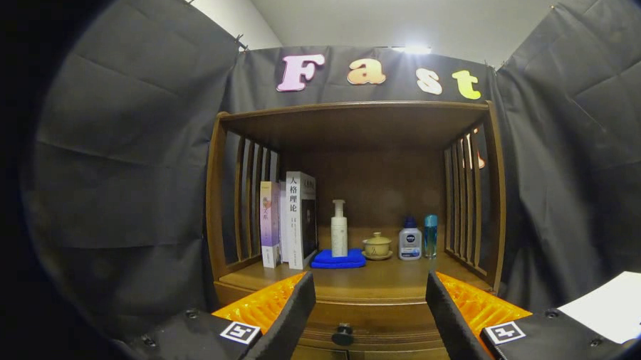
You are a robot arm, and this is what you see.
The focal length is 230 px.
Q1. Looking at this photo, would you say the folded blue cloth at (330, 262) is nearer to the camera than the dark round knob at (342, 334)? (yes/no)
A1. No

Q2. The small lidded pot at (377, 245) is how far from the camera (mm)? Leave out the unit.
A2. 582

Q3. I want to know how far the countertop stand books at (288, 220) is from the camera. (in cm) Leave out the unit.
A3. 54.4

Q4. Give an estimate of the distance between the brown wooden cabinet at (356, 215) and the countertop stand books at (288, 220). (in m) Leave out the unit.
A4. 0.243

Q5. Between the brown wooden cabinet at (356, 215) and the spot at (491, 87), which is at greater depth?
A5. spot at (491, 87)

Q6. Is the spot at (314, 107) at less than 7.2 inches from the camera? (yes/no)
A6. No

